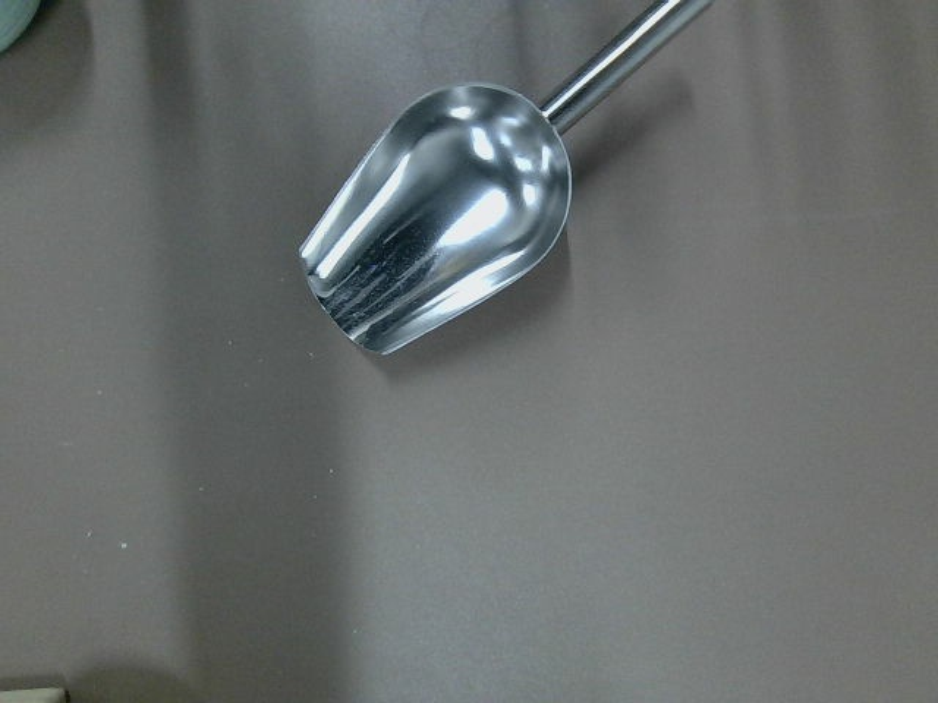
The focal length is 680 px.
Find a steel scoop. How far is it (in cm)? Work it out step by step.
Location: (441, 220)
Edge pixels: (448, 87), (569, 209)
Apparent span = √((569 − 448)² + (209 − 87)²) = 172 px
Actual span ≈ 8.1 cm
Distance from the camera = focal length × actual span ÷ apparent span = 680 × 8.1 ÷ 172 = 32.0 cm
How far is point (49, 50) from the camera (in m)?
0.359
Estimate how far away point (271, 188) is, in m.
0.359
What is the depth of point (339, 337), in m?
0.359
